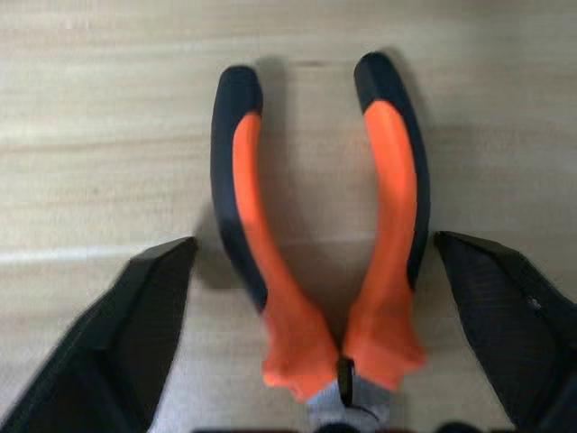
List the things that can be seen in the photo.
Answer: A pair of pliers, a light wood-grain surface and two dark gripper fingers.
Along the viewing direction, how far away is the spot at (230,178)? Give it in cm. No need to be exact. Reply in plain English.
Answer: As far as I can tell, the spot at (230,178) is 9 centimetres from the camera.
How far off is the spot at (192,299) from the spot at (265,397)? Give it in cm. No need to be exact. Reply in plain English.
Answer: Between the spot at (265,397) and the spot at (192,299), the distance is 3 centimetres.
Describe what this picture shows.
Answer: A pair of pliers with open orange and black handles lies on a light wood-grain surface, with dark gripper fingers at the left and right edges.
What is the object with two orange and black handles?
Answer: A pair of pliers
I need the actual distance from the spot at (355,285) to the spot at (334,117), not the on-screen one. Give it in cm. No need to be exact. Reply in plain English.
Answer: The vector from the spot at (355,285) to the spot at (334,117) has a length of 5 centimetres.
